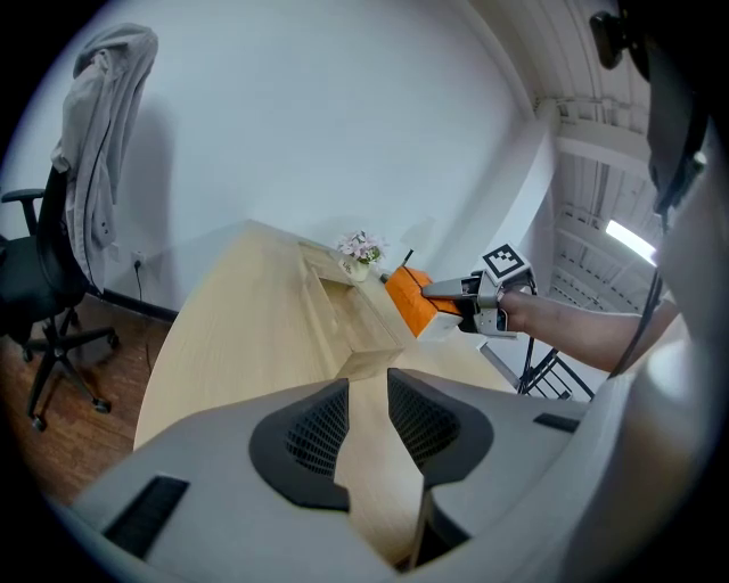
Prompt: Depth to pixel (255, 282), please. [m] A rough figure will do. Answer in a sentence.
Response: In this image, the depth of pixel (255, 282) is roughly 0.33 metres.

Prompt: When you look at this picture and think about how far things are from the camera, which would you say is nearer, pixel (275, 377) or pixel (353, 174)? Answer in a sentence.
Response: From the camera's viewpoint, the closer of pixel (275, 377) and pixel (353, 174) is pixel (275, 377).

Prompt: How distant is pixel (275, 377) from pixel (474, 224)? [m] A rough figure will do. Answer in a sentence.
Response: In the real scene, pixel (474, 224) and pixel (275, 377) are separated by 1.44 metres, point to point.

Prompt: How far is pixel (255, 278) away from pixel (255, 282)? [m] A rough figure will do. Answer in a sentence.
Response: Pixel (255, 282) lies at a distance from pixel (255, 278) of about 0.02 metres.

Prompt: Could you estimate how far pixel (474, 224) is from the camera? [m] A rough figure will do. Answer in a sentence.
Response: In this image, the depth of pixel (474, 224) is roughly 1.12 metres.

